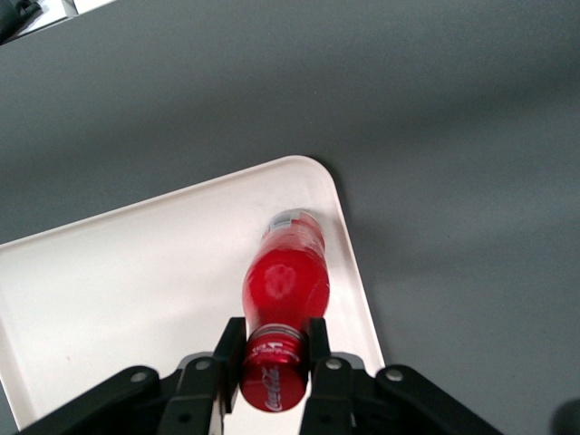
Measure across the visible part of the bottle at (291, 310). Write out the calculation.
Real size: about 4.0 cm
Edges: (243, 309), (324, 311)
Size in pixels = sqrt((324 - 243)^2 + (311 - 309)^2) = 81 px
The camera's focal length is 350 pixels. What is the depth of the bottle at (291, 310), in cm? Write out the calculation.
Distance = focal length * real size / size in pixels = 350 * 4.0 / 81 = 17.3 cm
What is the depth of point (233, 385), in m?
0.127
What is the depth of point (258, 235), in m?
0.311
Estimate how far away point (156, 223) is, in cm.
31.8
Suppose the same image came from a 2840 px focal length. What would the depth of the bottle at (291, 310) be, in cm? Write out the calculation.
Distance = focal length * real size / size in pixels = 2840 * 4.0 / 81 = 140.2 cm
